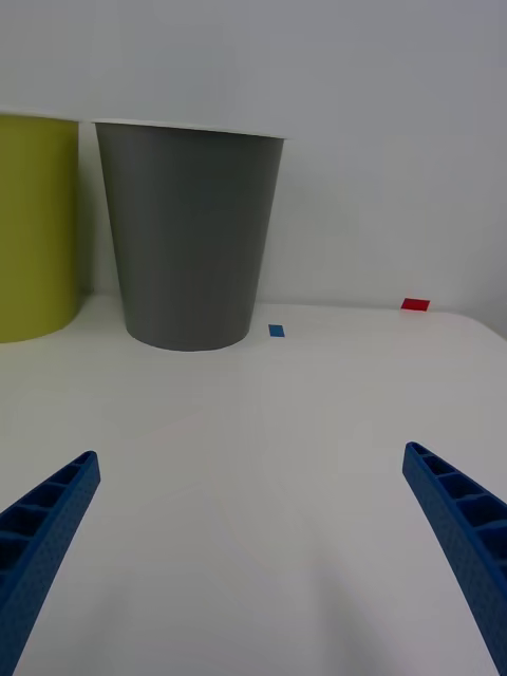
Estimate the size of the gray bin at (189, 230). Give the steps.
Physical size ≈ 22.5 cm
Opposite edges: (169, 348), (190, 129)
Apparent size = √((190 - 169)² + (348 - 129)²) = 220 px
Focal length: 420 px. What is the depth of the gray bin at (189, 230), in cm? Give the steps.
Distance from the camera = focal length · physical size / apparent size = 420 · 22.5 / 220 = 43.0 cm
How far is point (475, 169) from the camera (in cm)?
58.0
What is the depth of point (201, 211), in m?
0.394
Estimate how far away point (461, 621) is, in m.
0.218
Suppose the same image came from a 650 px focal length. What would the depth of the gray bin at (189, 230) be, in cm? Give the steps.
Distance from the camera = focal length · physical size / apparent size = 650 · 22.5 / 220 = 66.5 cm
